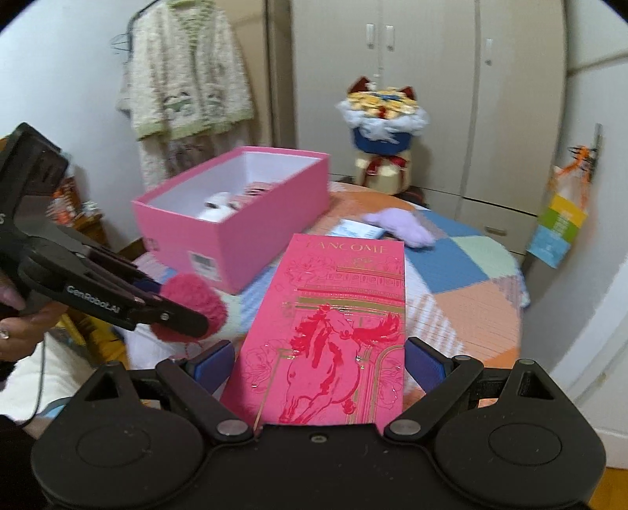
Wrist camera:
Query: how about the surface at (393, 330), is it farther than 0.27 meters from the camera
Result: No.
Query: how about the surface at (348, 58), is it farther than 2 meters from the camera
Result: No.
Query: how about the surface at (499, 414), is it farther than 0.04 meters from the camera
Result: Yes.
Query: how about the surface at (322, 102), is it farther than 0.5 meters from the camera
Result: Yes.
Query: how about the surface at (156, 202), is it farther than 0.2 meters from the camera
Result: Yes.
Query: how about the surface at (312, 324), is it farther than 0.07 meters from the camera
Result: Yes.
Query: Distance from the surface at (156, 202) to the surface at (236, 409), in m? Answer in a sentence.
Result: I'd say 0.423 meters.
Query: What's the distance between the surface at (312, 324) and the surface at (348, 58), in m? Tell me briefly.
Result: Just about 1.105 meters.
